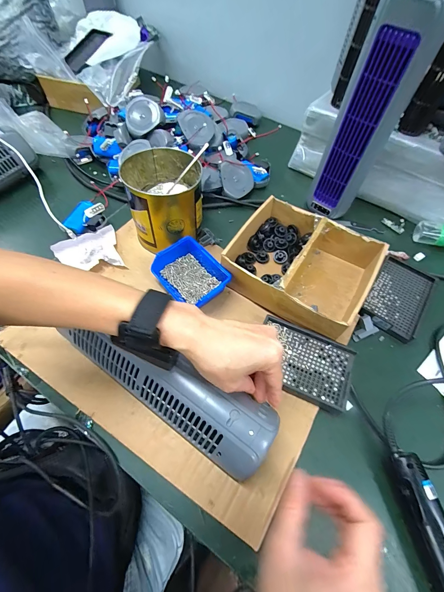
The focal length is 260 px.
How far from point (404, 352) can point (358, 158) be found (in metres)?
0.310

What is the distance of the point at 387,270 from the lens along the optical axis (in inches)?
17.92

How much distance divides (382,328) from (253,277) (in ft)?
0.732

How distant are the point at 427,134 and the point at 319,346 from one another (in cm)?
43.1

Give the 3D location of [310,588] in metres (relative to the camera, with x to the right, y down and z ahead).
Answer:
(0.062, 0.204, 0.183)

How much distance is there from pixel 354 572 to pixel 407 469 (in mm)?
162

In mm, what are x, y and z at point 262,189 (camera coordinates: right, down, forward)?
(87, -229, 568)

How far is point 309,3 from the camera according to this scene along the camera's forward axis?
2.270 feet

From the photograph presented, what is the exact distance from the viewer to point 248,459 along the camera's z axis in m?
0.266

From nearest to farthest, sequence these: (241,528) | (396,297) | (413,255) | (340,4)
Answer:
(241,528)
(396,297)
(413,255)
(340,4)

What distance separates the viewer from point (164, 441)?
1.079ft

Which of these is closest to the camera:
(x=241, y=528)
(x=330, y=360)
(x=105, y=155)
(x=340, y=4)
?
(x=241, y=528)

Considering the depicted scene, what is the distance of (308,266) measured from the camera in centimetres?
45.8

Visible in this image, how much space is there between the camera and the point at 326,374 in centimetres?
35.9

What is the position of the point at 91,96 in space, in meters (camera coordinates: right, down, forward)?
(-0.296, -0.454, 0.606)

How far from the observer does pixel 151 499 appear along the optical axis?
0.439 meters

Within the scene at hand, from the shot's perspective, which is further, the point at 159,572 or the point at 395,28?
the point at 159,572

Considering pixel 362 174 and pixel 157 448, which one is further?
pixel 362 174

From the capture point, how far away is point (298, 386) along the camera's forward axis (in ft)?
1.142

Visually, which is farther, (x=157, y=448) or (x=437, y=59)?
(x=437, y=59)

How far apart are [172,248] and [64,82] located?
1.761 feet

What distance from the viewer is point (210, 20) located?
2.271 ft

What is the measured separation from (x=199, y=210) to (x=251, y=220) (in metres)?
0.086
